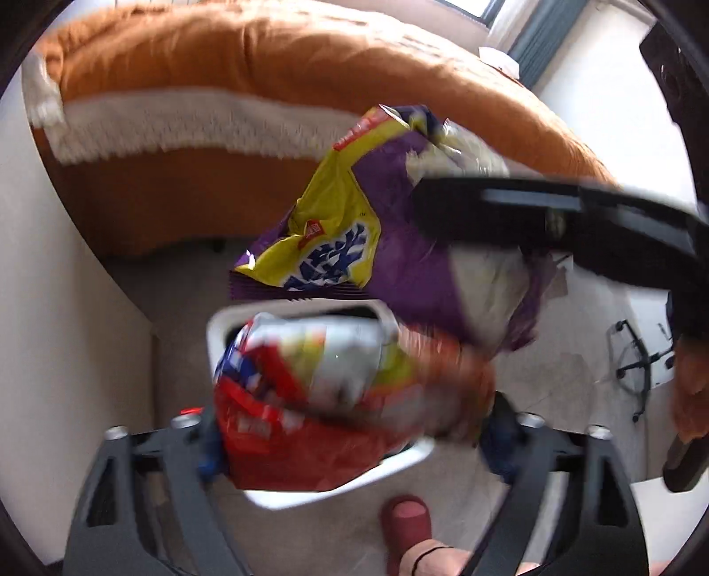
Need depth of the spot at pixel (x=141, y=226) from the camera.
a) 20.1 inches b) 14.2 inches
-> b
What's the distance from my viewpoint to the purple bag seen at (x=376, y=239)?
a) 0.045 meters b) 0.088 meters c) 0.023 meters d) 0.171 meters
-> b
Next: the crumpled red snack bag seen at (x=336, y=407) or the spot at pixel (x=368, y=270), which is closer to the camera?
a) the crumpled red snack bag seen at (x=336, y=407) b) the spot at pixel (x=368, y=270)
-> a
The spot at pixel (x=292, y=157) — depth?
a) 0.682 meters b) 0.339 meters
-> b
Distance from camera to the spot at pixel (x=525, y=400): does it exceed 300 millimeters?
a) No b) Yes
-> b
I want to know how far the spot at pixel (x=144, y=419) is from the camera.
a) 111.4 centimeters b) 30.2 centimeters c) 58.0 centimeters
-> b
